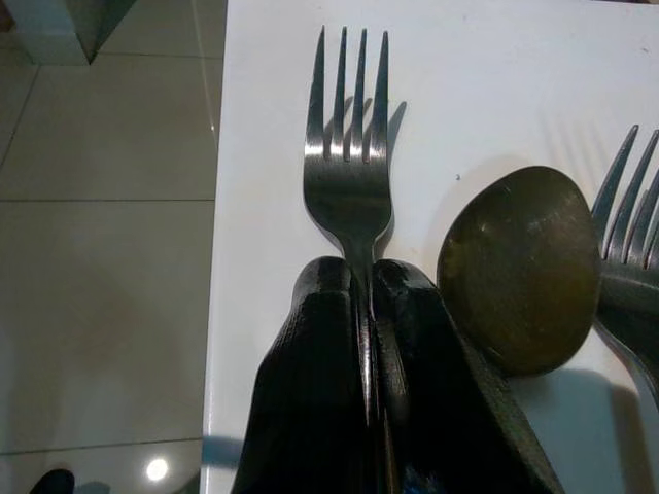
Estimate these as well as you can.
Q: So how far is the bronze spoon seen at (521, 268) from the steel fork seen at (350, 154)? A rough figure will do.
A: About 56 mm
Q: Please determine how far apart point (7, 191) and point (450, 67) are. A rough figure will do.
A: About 1033 mm
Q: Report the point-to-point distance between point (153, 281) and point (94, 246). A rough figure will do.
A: About 151 mm
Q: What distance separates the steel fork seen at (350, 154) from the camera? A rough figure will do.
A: About 123 mm
